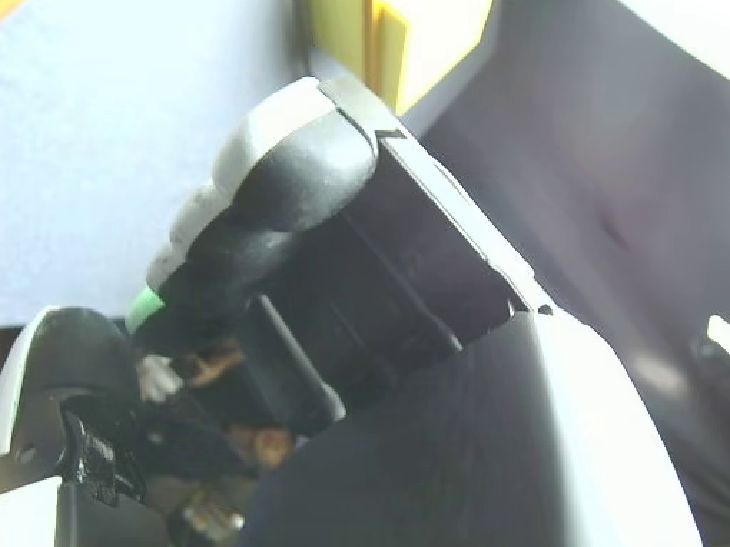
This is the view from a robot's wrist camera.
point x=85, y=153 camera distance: 0.28 meters.
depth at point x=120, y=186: 0.32 meters.
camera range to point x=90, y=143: 0.28 meters.
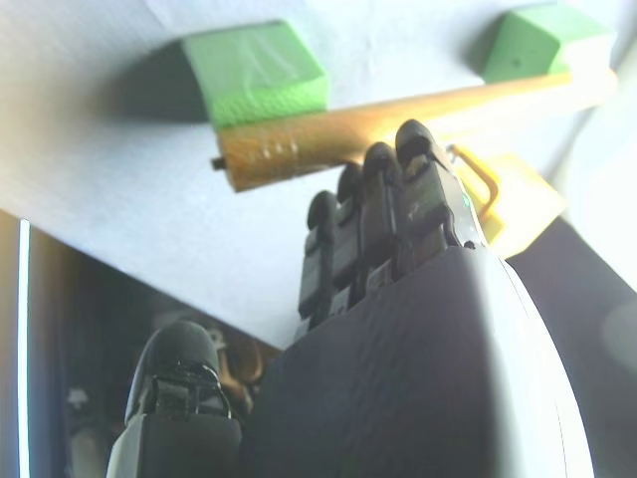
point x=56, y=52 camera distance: 0.13 meters.
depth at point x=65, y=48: 0.13 meters.
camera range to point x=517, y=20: 0.20 meters.
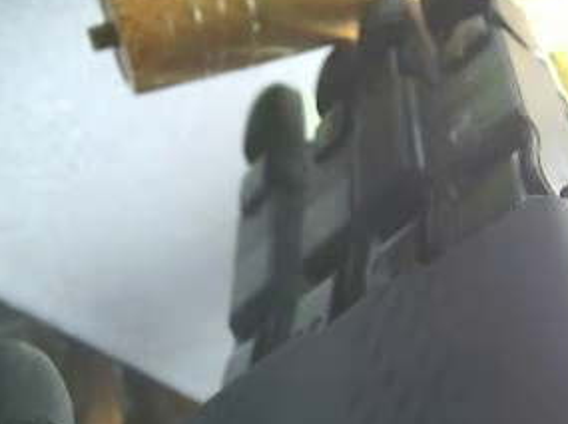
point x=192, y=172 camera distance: 0.30 meters.
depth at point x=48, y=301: 0.34 meters.
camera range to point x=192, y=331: 0.42 meters.
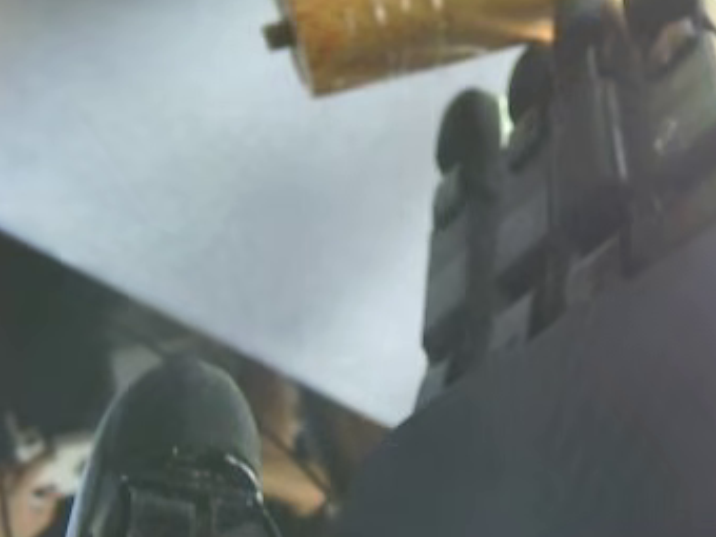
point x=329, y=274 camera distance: 0.35 meters.
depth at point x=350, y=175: 0.29 meters.
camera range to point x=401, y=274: 0.37 meters.
